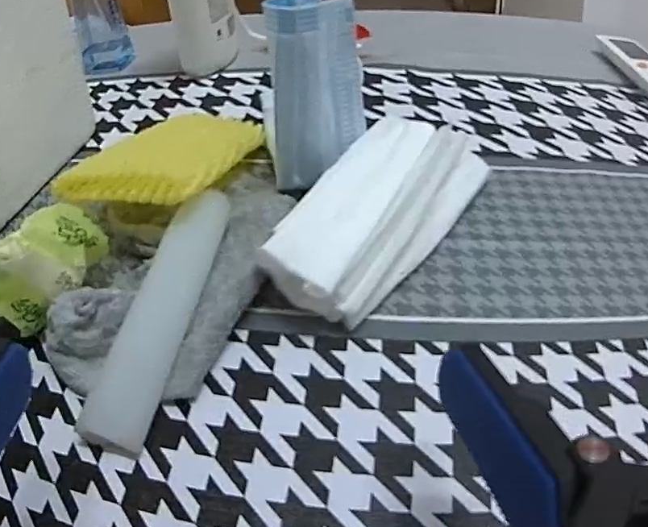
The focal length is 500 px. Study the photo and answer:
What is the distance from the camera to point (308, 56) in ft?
0.63

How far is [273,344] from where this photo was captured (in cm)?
17.8

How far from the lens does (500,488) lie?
0.09m

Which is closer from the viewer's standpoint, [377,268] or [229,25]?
[377,268]

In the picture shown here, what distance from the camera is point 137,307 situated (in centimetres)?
16.6

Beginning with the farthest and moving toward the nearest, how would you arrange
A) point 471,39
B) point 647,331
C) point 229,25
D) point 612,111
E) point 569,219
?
point 471,39 > point 229,25 > point 612,111 > point 569,219 > point 647,331

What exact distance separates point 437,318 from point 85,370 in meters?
0.13

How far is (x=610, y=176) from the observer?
245 millimetres

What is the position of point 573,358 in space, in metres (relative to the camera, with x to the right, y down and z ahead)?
(0.094, 0.037, 0.167)

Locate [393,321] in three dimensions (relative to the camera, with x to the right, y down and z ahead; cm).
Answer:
(2.6, 2.2, 18.4)

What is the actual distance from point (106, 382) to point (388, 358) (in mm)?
96

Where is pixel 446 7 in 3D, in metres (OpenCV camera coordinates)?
(0.872, -1.629, 2.874)

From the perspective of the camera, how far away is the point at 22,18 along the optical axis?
0.20 metres

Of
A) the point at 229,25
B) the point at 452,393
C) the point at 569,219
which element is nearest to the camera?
the point at 452,393

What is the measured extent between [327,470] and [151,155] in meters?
0.16

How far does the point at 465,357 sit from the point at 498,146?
195mm

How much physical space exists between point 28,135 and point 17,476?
0.615 ft

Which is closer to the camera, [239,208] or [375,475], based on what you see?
[375,475]

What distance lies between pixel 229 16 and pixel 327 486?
1.136ft

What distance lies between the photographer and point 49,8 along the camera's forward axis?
0.733 feet

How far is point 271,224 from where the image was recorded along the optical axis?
7.59 inches

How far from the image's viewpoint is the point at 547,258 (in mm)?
203
